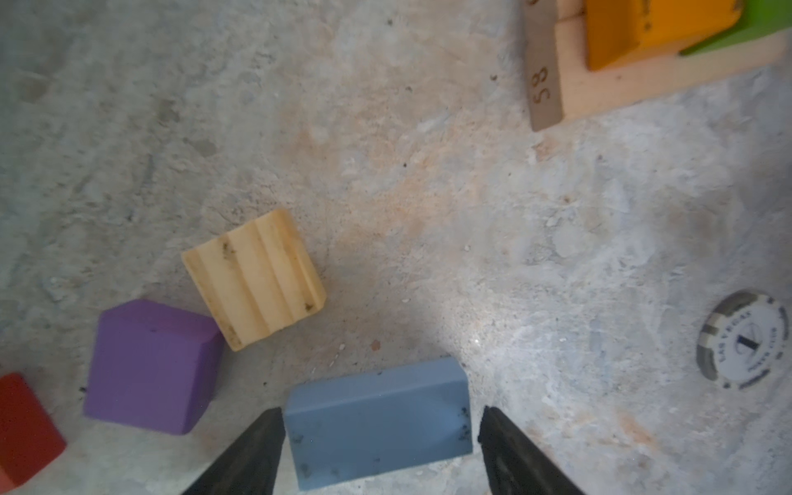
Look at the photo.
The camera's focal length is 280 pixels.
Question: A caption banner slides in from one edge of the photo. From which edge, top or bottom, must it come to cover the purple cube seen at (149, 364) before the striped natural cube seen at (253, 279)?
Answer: Bottom

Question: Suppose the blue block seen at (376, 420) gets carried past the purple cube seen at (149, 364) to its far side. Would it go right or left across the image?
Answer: Left

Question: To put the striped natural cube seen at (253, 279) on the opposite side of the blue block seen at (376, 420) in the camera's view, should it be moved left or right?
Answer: Right

